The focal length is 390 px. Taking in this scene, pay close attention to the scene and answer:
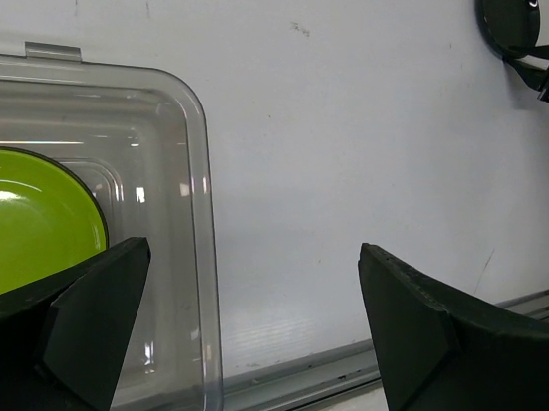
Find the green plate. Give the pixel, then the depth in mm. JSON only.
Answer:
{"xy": [8, 222], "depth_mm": 293}

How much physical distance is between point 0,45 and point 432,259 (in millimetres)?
555

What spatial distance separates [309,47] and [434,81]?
21.3 cm

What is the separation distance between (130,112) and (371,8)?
1.129 ft

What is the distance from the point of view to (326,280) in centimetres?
47.3

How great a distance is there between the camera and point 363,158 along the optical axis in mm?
501

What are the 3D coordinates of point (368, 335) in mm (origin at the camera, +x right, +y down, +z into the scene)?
(120, 168, 504)

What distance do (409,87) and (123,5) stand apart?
373 mm

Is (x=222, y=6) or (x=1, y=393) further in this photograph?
(x=222, y=6)

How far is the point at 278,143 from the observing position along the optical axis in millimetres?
444

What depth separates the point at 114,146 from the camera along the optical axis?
362mm

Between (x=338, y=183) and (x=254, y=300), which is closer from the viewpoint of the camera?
(x=254, y=300)

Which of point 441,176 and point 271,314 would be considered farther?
point 441,176

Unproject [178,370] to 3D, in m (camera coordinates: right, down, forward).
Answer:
(-0.096, 0.166, 0.389)

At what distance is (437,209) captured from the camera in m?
0.564

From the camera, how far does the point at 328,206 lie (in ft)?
1.560

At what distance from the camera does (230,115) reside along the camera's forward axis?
418 millimetres

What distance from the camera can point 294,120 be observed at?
1.490 feet
